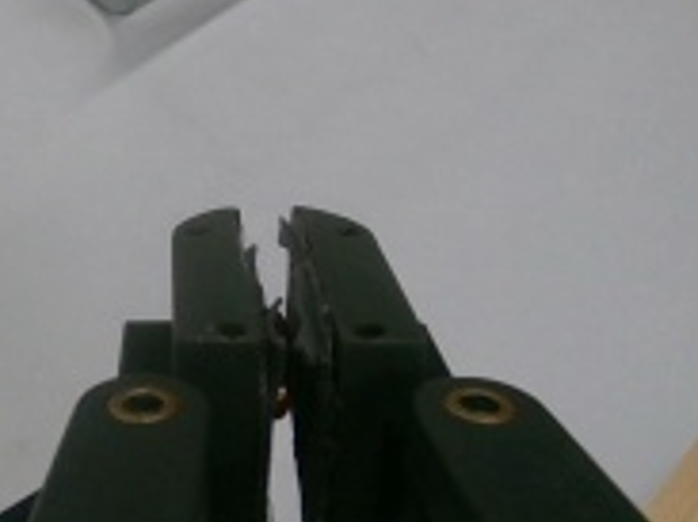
### Less than 400 millimetres from the camera: is that where the point at column 657, row 257 is? Write 1 for yes and 0 for no.
1

### What distance separates the point at column 135, row 447 from the point at column 28, row 375?
158 millimetres

### For the log: distance between the point at column 657, row 257 and the point at column 40, row 139?
206 millimetres

### Along the viewing direction, how far away is the point at column 436, row 489?
72 millimetres

### From this vantage point, how far off is the point at column 287, row 93?
283 millimetres

### Determine whether the point at column 40, row 139 is positioned at a distance of less than 500 millimetres from the camera. Write 1 for yes and 0 for no.
1

